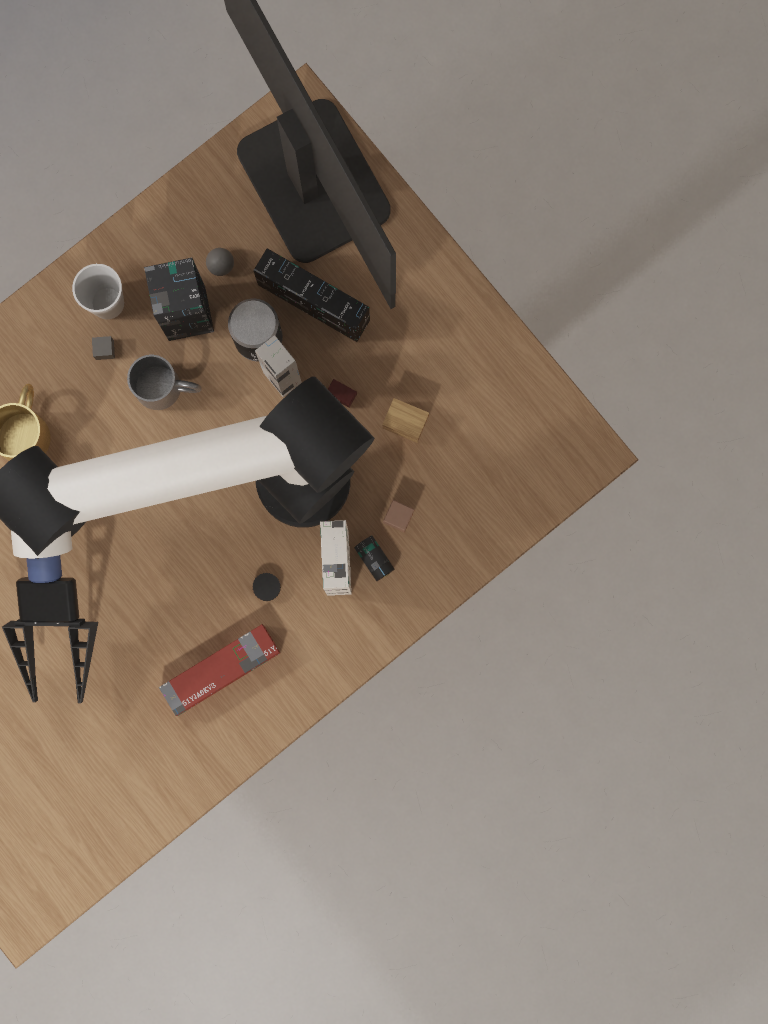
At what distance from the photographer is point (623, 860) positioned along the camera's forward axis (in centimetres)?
348.8

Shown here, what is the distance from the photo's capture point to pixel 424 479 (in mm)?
2768

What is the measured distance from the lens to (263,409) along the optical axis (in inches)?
109.47

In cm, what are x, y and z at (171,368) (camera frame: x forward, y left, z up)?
(270.8, 31.3, 21.1)

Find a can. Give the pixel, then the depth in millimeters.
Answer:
[253, 326], 2682 millimeters

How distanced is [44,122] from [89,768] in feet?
4.907

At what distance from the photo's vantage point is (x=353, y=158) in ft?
9.223

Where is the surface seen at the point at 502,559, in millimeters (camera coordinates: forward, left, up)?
(2755, -178, -71)

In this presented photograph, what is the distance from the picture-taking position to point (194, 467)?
8.148ft

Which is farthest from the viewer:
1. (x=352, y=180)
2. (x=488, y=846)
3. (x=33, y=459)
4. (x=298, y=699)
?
(x=488, y=846)

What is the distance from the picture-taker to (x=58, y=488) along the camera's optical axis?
2.520 m

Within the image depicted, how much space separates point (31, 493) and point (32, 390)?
0.280 meters

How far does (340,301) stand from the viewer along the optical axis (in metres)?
2.700

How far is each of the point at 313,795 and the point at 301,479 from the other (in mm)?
1122

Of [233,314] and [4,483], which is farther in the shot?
[233,314]

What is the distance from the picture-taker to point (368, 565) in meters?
2.729

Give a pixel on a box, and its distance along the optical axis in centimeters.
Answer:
[278, 366], 260.8 centimeters

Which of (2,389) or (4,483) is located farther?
(2,389)

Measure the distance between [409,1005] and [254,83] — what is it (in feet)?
5.961
